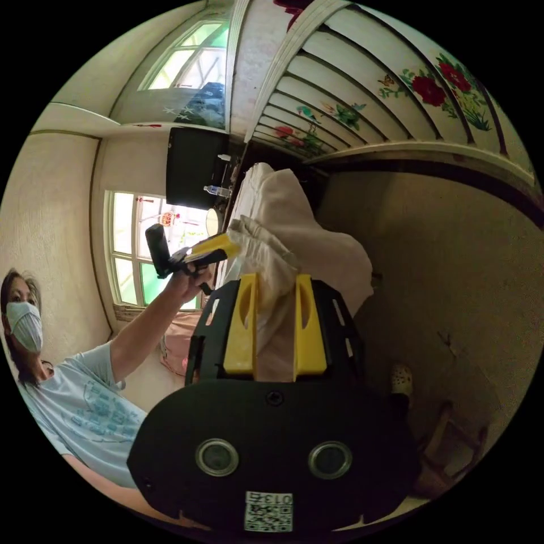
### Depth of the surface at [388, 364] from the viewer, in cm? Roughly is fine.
57 cm

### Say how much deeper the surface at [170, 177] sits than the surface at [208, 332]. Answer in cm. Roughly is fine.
106 cm

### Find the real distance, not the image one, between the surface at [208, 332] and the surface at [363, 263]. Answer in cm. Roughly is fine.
23 cm

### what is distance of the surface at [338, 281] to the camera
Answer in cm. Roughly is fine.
21 cm

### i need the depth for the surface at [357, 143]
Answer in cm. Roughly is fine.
49 cm

